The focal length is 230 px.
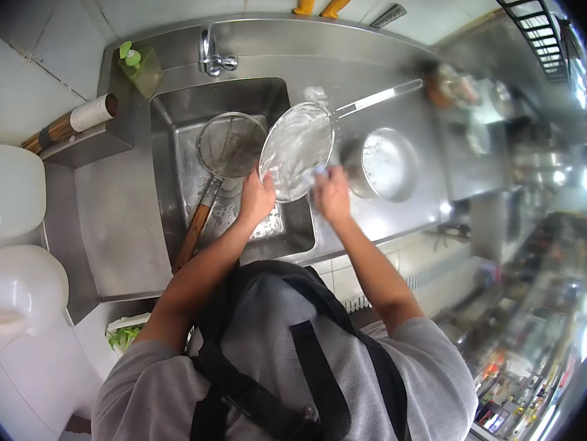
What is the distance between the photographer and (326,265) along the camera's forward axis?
5.006 feet

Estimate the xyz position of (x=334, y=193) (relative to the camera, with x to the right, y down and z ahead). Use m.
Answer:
(0.087, -0.057, 0.478)

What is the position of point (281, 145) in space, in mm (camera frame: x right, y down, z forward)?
(-23, -154, 450)

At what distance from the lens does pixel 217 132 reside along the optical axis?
27.19 inches

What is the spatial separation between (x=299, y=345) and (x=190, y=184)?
66.7 centimetres

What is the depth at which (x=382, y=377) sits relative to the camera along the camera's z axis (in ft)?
0.57

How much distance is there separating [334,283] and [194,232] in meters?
1.22

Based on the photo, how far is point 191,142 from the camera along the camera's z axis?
69.9 centimetres

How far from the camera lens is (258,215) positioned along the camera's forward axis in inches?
15.86

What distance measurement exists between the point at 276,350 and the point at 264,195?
0.27 meters

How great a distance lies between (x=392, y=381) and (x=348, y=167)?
1.585ft

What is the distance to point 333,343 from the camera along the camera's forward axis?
0.22 metres

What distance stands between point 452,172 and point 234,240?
784 millimetres

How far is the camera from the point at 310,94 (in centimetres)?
54.0

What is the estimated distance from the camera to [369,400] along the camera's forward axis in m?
0.14

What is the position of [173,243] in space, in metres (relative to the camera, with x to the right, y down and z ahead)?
(-0.309, 0.061, 0.526)

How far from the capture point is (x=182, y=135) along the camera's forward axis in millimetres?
684
